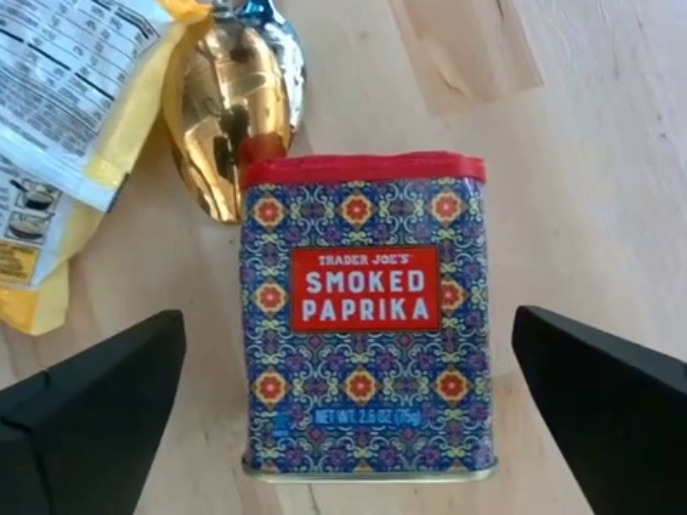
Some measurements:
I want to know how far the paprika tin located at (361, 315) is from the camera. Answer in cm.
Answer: It's about 11.4 cm away.
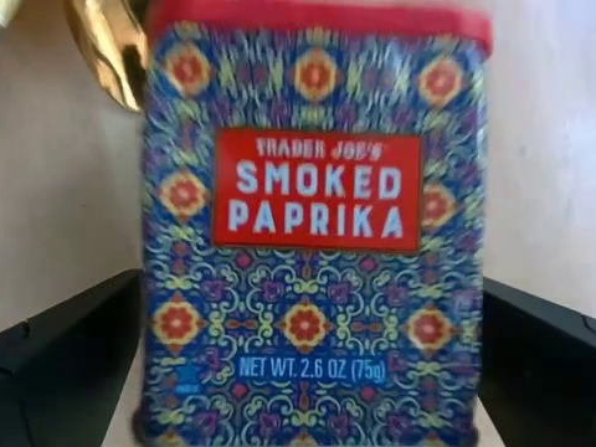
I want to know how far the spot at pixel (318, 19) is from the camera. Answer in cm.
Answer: It's about 6.9 cm away.
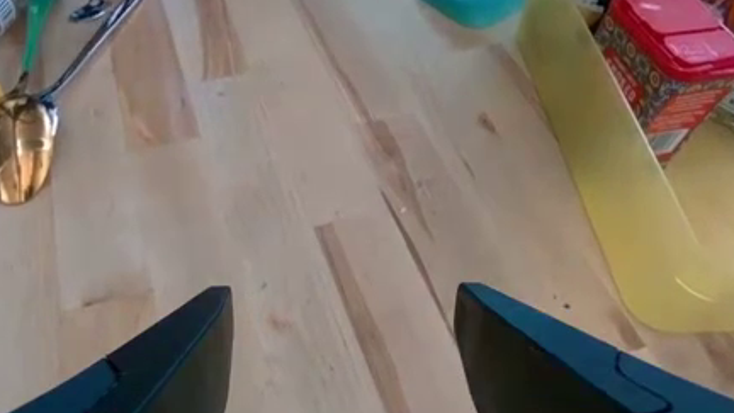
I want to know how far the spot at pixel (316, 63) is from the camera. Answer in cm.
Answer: It's about 37.5 cm away.
